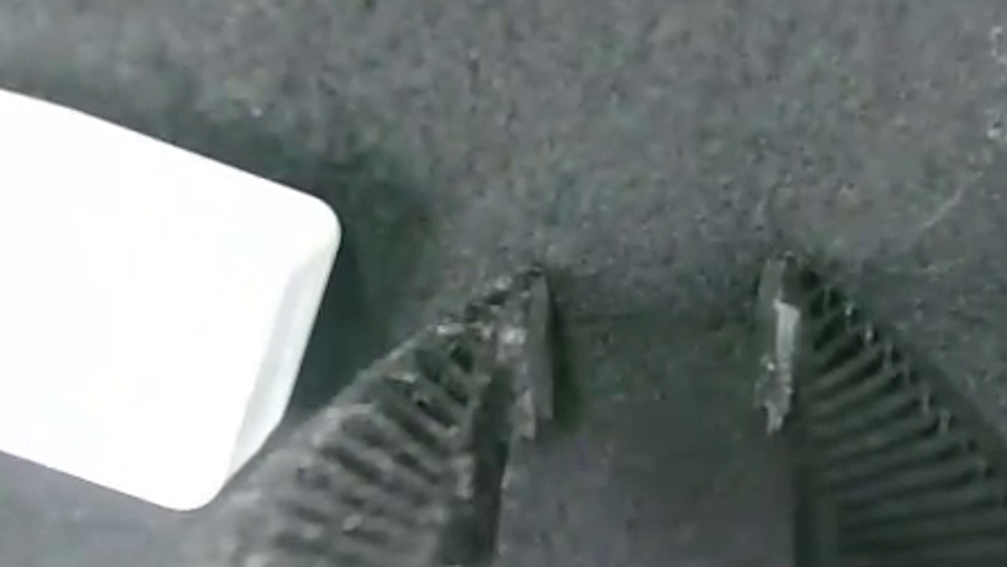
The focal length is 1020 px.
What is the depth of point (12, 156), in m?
0.102
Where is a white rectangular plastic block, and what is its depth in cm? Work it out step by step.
Position in the image: (132, 285)
Opposite edges: (39, 461), (147, 138)
Size in the image = sqrt((147 - 39)^2 + (461 - 138)^2) = 341 px
Real size ≈ 3.4 cm
Distance from the camera = focal length * real size / size in the image = 1020 * 3.4 / 341 = 10.2 cm
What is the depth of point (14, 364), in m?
0.100
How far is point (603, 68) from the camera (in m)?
0.116
